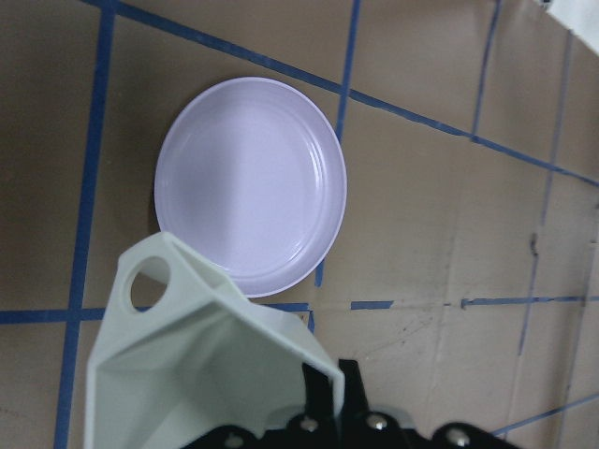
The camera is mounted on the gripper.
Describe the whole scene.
A round, pale plate lies on a brownish surface marked with a grid of blue lines. A white gripper part with a round hole and some black hardware with screws reach in from the bottom of the view. A small part of another white object shows at the top right corner.

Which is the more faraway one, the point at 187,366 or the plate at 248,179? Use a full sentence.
Ranking the point at 187,366 and the plate at 248,179 by depth, the farther comes out as the plate.

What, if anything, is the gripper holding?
Nothing that can be seen.

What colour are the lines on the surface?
The lines are blue.

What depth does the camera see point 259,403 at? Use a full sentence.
The distance between the camera and point 259,403 comes out to 7.1 in.

